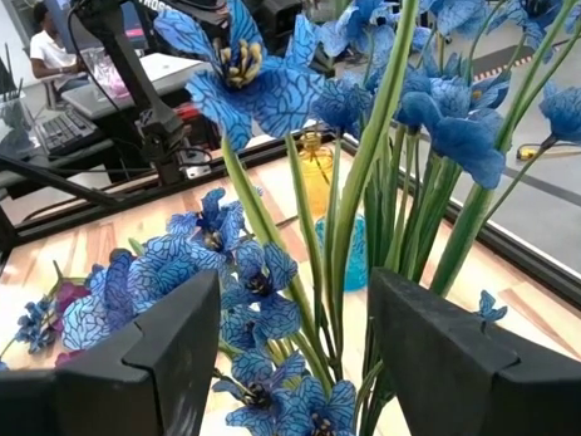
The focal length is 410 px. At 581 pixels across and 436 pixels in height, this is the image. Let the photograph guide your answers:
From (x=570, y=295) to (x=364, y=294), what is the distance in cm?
21.5

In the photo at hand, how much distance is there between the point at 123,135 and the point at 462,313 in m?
1.171

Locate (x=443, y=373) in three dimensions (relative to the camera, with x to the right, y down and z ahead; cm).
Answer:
(2.6, 2.7, 7.2)

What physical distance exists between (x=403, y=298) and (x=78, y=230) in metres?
0.859

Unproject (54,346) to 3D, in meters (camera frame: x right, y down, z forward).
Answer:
(-0.324, 0.176, 0.527)

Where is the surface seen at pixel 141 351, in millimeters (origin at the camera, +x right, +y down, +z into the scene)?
(-23, 20, 60)

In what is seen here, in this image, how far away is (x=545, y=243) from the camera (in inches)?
74.25

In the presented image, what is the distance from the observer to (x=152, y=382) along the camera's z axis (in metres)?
0.054

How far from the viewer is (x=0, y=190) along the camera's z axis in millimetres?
981

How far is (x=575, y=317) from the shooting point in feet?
1.440

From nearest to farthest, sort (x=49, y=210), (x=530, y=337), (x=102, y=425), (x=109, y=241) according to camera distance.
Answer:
(x=102, y=425)
(x=530, y=337)
(x=109, y=241)
(x=49, y=210)

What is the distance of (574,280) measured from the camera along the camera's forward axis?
0.461m

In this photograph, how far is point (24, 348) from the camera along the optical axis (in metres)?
0.536

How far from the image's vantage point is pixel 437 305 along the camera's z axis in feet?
0.271

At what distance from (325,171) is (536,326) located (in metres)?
0.351

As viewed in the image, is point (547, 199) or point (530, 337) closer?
point (530, 337)

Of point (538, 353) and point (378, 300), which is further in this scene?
point (378, 300)

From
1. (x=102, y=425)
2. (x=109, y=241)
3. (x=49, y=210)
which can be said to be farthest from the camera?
(x=49, y=210)

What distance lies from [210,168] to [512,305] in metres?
0.636

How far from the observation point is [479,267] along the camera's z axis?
20.69 inches

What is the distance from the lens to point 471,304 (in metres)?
0.477

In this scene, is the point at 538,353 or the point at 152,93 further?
the point at 152,93

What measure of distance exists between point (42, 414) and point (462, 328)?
0.213 ft
